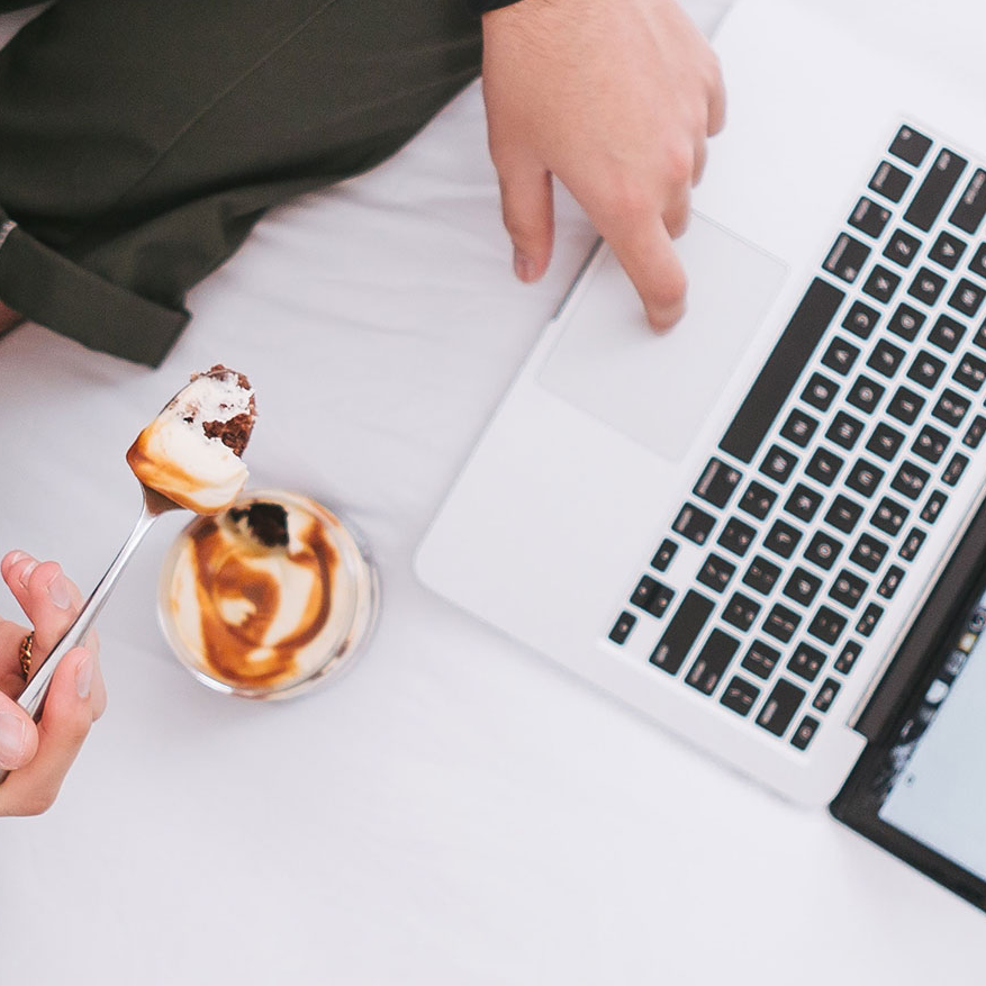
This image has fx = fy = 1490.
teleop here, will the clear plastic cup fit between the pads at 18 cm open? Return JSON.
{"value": true}
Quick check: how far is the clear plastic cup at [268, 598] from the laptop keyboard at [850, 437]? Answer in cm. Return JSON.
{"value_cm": 27.1}
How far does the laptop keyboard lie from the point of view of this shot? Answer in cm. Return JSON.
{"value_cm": 64.6}
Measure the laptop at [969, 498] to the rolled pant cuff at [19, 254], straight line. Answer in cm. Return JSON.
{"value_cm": 42.6}
